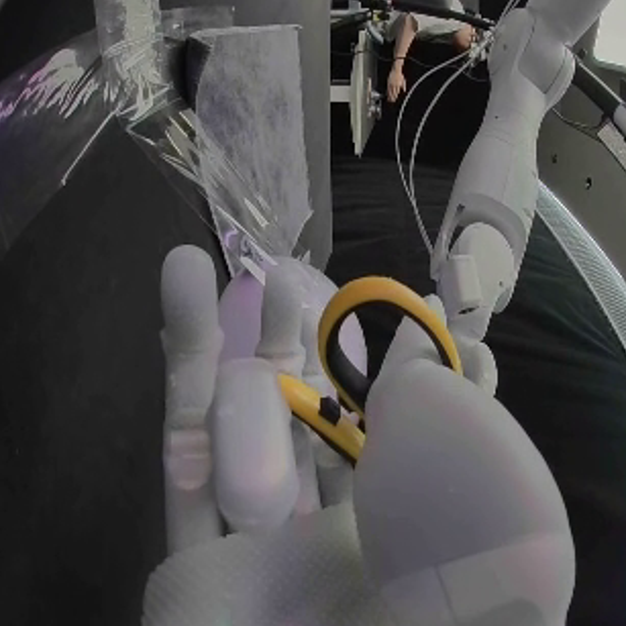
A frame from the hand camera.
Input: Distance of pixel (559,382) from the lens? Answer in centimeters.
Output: Close to 86.3 cm.
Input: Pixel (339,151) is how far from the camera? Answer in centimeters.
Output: 280.5 cm or so.
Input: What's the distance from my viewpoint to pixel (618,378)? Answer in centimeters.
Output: 80.6 cm from the camera.
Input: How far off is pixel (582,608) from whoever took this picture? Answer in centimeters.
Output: Its depth is about 33.1 cm.
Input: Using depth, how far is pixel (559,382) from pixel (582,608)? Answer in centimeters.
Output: 78.1 cm
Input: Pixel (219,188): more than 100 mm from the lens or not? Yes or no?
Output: yes
